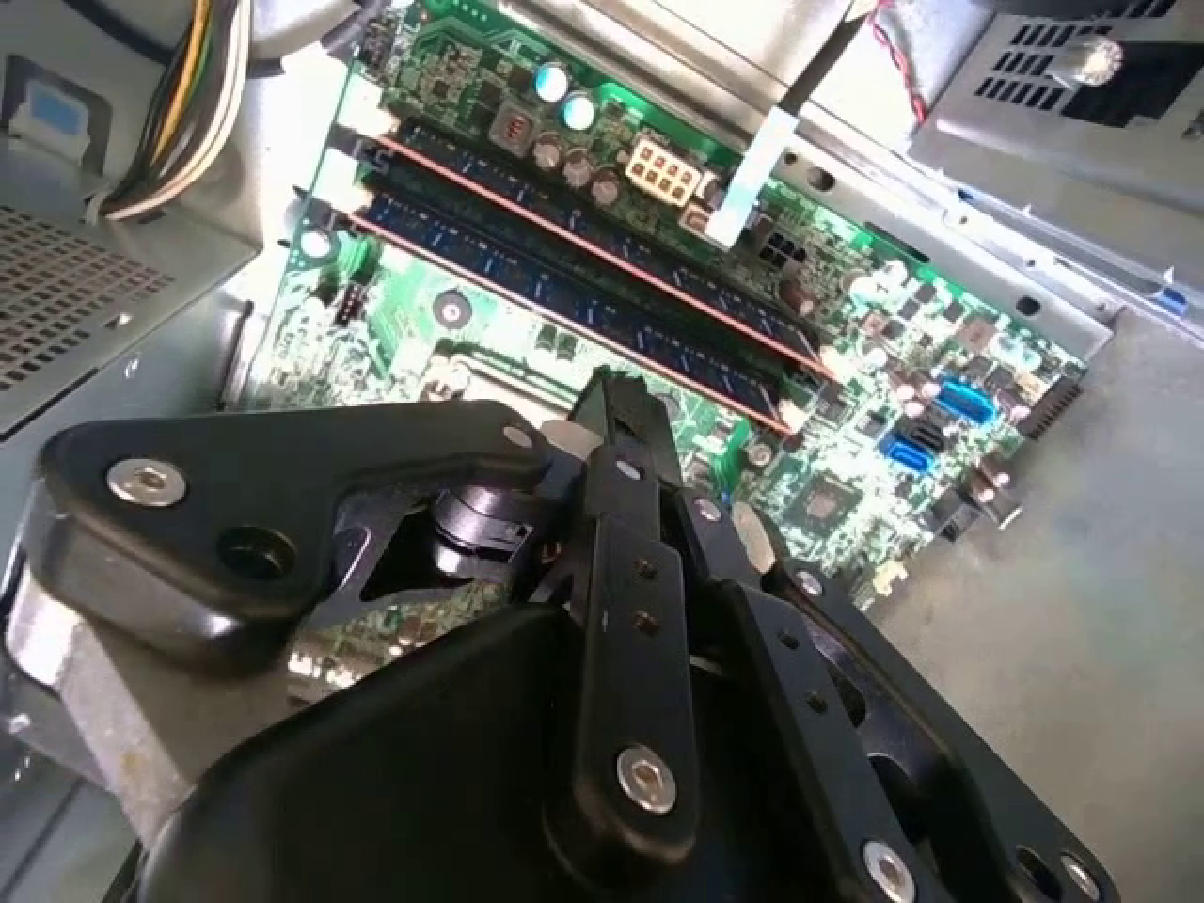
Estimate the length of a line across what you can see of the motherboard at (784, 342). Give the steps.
Actual size ≈ 24.2 cm
Edge pixels: (312, 187), (1043, 427)
Size in the image = √((1043 - 312)² + (427 - 187)²) = 769 px
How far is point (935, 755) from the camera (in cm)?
9.2
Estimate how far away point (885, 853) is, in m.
0.066
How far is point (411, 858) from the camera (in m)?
0.055
